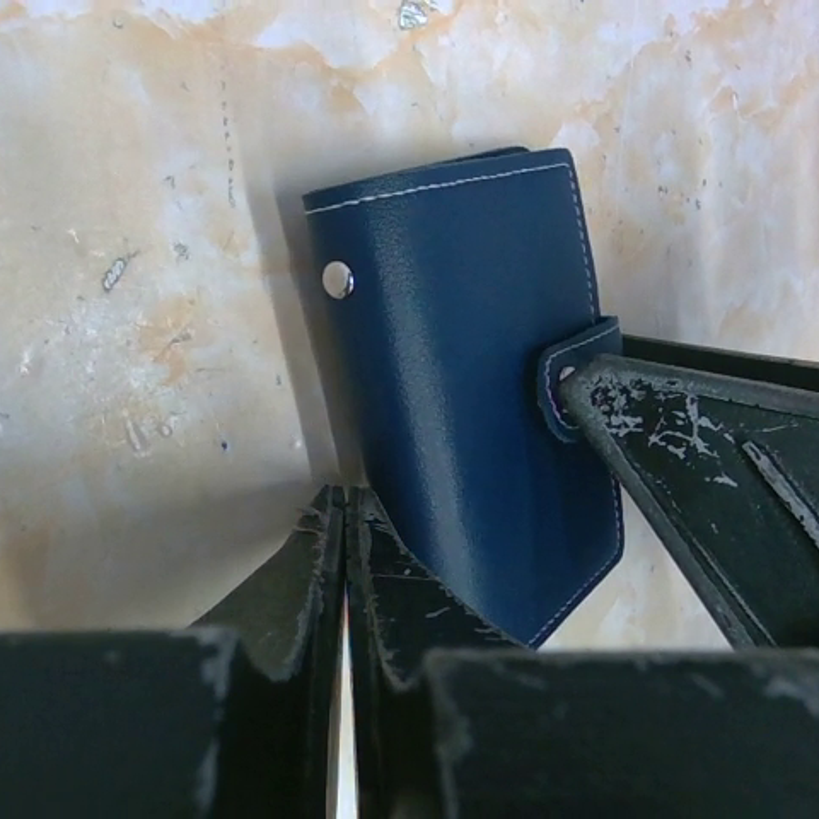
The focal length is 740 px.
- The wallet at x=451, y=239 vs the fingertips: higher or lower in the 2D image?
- Higher.
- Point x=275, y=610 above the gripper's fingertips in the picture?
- No.
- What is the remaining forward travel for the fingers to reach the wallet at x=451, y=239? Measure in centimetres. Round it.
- 4 centimetres.
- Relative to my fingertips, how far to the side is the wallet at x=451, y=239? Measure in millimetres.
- Right: 21 millimetres.
